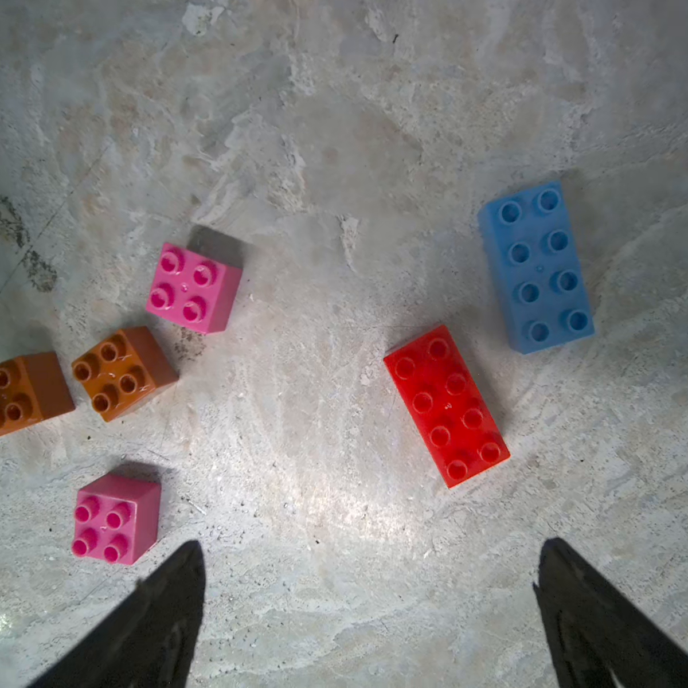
- gripper lateral delta to the light blue brick at (525, 221) (mm): right 65
- Vertical end effector aim correction toward the light blue brick at (525, 221) (wrist cam): up
